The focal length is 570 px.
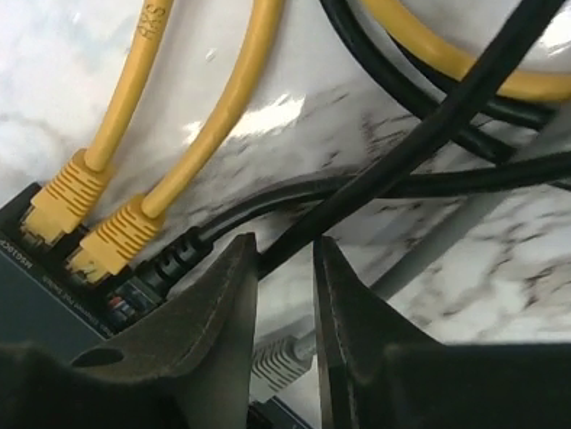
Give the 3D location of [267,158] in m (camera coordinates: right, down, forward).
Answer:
(-0.005, -0.014, 0.146)

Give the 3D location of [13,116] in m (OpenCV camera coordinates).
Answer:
(-0.076, -0.028, 0.161)

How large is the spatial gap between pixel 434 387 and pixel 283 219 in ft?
0.395

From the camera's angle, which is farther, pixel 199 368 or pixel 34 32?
pixel 34 32

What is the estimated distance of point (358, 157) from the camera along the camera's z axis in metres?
0.139

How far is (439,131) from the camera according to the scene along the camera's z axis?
0.365 ft

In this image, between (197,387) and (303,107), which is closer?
(197,387)

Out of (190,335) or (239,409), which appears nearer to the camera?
(190,335)

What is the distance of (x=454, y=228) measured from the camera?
13.9 cm

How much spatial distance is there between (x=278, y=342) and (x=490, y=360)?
0.149 m

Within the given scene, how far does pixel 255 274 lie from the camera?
0.502 ft

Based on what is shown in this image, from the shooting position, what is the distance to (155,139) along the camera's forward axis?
0.500ft

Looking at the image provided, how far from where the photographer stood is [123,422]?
0.170 ft

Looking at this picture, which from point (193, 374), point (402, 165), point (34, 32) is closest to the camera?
point (193, 374)

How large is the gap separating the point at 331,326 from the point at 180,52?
0.251ft

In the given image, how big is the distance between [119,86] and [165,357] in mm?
79

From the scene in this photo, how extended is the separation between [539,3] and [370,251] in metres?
0.080

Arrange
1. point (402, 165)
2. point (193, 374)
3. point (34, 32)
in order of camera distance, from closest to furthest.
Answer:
point (193, 374)
point (402, 165)
point (34, 32)

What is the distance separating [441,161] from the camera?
0.438 feet

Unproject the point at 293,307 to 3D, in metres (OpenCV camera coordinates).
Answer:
(0.003, 0.028, 0.174)

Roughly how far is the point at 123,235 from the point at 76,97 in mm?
39

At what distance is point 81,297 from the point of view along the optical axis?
0.164 meters

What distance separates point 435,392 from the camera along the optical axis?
0.116 ft
